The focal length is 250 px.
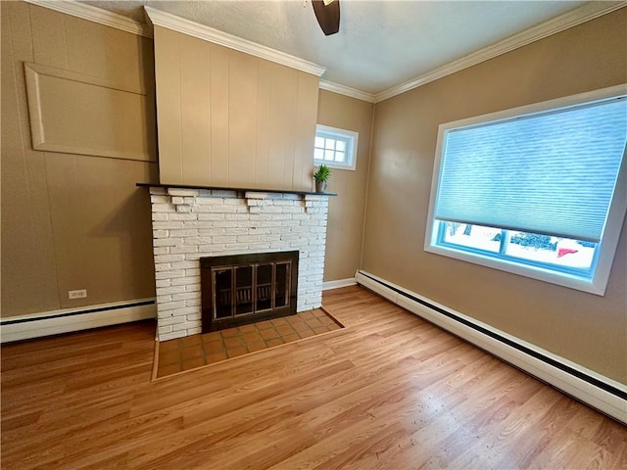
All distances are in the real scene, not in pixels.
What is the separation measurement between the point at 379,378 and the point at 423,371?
40 cm

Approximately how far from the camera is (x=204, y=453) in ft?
4.33

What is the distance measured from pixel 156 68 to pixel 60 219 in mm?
1557

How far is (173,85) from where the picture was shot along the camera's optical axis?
217 cm

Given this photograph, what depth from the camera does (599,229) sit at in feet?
5.65

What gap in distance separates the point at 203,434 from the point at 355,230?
2943 millimetres

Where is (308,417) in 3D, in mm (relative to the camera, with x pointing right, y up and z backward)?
(-34, -1167, -1566)

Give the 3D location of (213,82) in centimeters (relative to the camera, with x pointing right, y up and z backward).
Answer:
(-95, 144, -232)

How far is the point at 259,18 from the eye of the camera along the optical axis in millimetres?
2021

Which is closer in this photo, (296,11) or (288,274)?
(296,11)

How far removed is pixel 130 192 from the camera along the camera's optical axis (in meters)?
2.34

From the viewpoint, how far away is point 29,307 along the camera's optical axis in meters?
2.12

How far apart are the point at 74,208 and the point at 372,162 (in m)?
3.43

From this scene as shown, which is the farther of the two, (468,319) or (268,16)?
(468,319)

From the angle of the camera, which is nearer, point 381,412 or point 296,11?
point 381,412

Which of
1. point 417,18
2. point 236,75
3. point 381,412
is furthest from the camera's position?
point 236,75

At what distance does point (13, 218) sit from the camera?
6.54 feet

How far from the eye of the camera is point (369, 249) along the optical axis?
12.2 ft

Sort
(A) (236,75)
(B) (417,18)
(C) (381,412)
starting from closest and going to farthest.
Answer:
(C) (381,412) < (B) (417,18) < (A) (236,75)

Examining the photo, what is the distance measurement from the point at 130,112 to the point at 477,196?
3.39 m

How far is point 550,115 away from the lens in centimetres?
193

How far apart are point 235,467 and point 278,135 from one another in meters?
2.71

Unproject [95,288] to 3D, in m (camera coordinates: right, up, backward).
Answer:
(-2.08, -0.51, -2.34)
